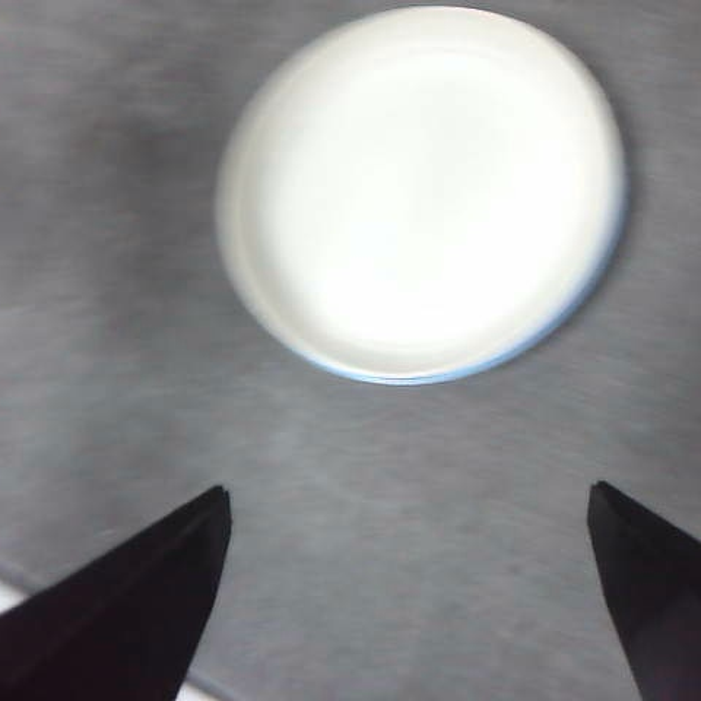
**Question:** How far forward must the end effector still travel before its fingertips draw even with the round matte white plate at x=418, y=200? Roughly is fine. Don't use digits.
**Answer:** twenty-seven centimetres

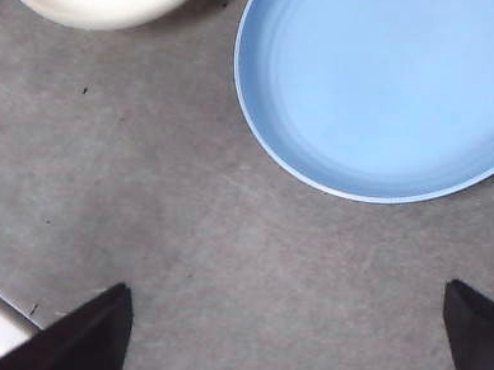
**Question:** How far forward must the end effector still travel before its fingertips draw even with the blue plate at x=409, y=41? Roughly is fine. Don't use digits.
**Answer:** twenty-five centimetres

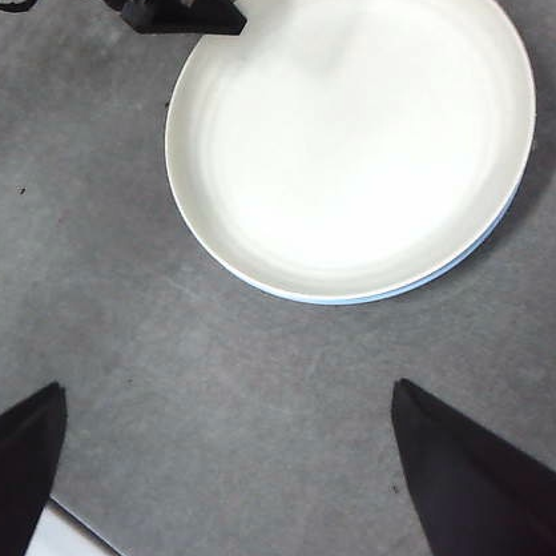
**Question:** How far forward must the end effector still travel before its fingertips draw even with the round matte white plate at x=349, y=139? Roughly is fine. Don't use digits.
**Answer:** twenty-six centimetres

